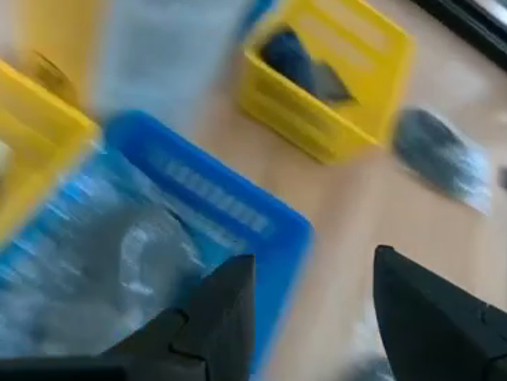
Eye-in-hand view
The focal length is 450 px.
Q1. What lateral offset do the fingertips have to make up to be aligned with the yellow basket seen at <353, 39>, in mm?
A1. 64 to the right

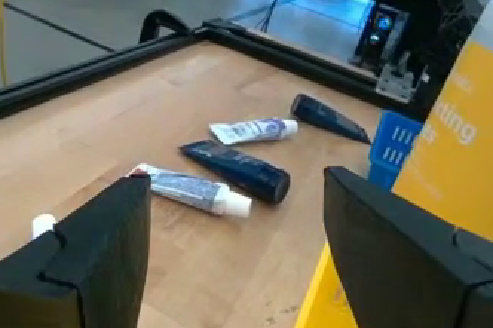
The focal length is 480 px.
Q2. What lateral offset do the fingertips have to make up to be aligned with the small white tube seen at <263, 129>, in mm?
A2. 67 to the right

